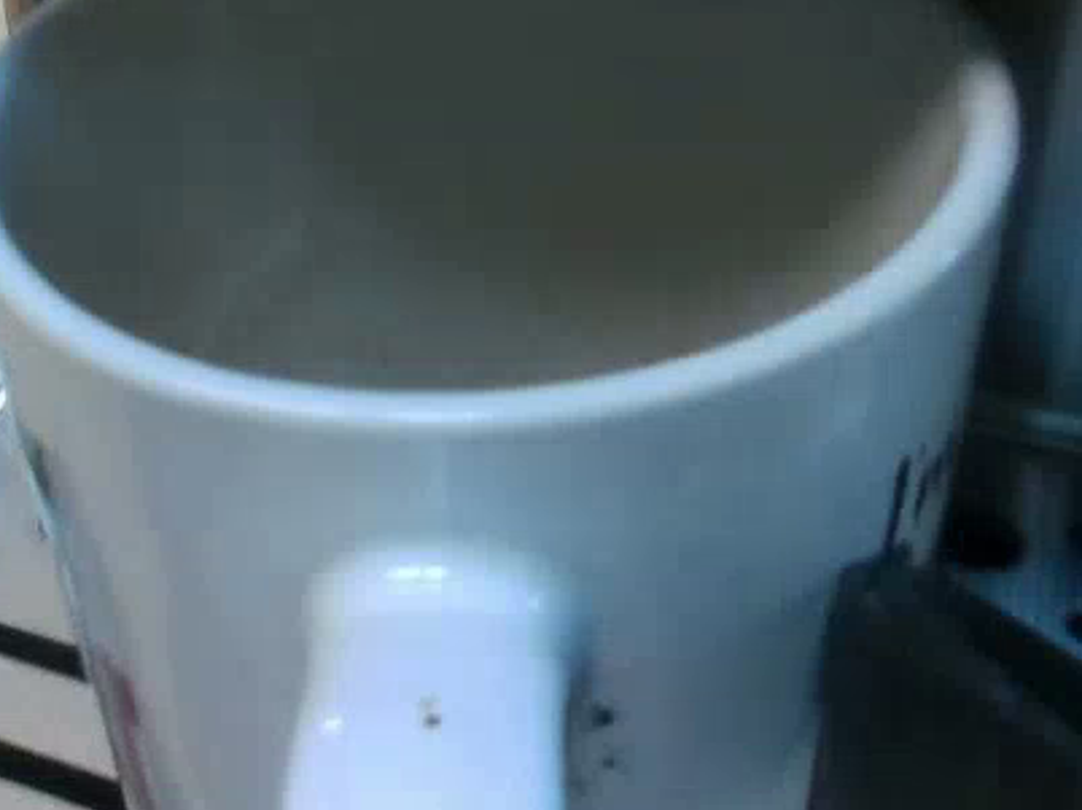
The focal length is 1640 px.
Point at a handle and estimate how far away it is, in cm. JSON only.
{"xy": [423, 800], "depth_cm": 9.4}
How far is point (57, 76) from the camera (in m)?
0.14
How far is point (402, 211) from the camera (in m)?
0.17
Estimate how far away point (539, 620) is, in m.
0.10
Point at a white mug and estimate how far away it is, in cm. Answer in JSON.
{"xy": [483, 254], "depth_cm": 17.2}
